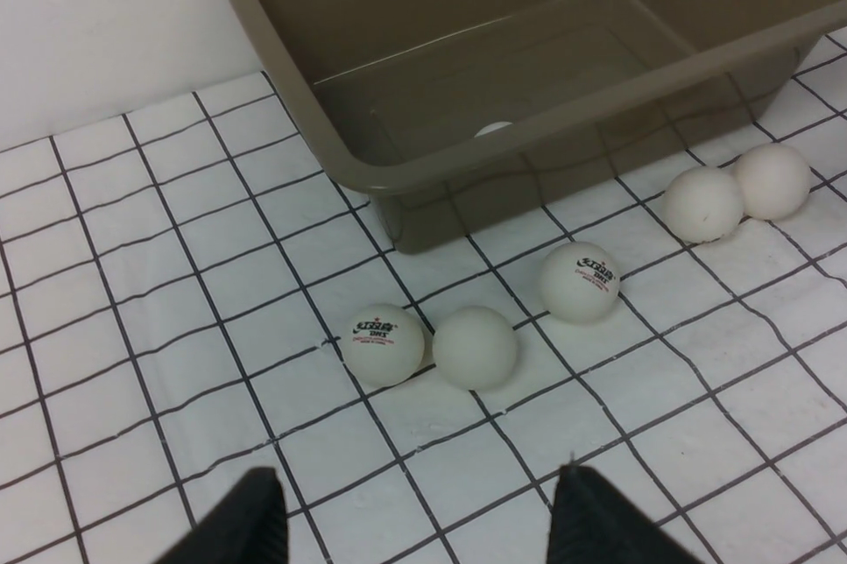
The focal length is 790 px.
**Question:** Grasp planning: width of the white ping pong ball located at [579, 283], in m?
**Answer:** ~0.038 m

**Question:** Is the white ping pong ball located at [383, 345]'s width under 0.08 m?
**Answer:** yep

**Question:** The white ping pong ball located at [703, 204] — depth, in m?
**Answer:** ~0.402 m

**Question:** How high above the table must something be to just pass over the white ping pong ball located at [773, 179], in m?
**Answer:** ~0.034 m

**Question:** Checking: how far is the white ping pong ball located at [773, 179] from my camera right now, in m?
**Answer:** ~0.407 m

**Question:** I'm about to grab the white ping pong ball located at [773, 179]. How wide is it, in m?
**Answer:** ~0.036 m

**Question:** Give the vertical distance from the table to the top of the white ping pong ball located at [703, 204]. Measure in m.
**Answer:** ~0.035 m

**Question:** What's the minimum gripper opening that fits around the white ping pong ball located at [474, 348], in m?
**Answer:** ~0.040 m

